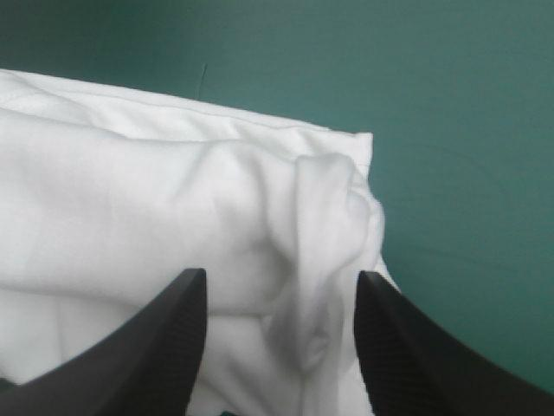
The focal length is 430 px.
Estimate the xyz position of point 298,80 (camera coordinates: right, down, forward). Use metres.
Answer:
(0.009, -0.043, 0.170)

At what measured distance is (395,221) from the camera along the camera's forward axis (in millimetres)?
171

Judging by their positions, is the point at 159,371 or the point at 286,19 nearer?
the point at 159,371

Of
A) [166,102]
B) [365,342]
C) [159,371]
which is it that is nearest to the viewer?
[159,371]

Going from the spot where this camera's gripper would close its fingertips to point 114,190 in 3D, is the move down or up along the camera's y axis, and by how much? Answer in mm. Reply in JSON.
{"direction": "up", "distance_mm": 31}

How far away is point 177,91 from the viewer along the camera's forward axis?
0.562 ft

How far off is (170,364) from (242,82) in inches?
4.48

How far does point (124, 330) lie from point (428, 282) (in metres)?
0.126

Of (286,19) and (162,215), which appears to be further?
(286,19)

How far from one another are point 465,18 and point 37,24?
0.168 metres

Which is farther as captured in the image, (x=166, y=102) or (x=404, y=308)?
(x=166, y=102)

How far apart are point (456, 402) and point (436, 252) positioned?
0.377 ft

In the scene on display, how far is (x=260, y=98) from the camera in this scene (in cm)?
17.1

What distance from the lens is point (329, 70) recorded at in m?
0.169

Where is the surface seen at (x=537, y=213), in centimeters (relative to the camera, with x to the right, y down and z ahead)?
(10.2, 1.0, 16.9)

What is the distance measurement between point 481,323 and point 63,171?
0.540 feet

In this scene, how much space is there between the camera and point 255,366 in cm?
15.1

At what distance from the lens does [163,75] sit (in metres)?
0.171

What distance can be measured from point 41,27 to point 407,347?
176 millimetres

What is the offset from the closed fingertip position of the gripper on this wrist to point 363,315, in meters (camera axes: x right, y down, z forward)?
(0.021, 0.001, -0.012)

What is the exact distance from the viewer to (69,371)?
70mm

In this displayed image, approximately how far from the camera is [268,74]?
170mm

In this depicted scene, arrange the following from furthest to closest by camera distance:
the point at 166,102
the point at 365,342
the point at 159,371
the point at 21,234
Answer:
1. the point at 166,102
2. the point at 21,234
3. the point at 365,342
4. the point at 159,371

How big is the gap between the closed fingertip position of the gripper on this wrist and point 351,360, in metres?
0.045

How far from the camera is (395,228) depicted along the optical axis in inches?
6.75

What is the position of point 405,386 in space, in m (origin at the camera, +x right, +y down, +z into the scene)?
(0.025, 0.038, 0.082)

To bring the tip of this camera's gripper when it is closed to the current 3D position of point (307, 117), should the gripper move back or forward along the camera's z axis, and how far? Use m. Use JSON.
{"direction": "forward", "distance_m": 0.048}
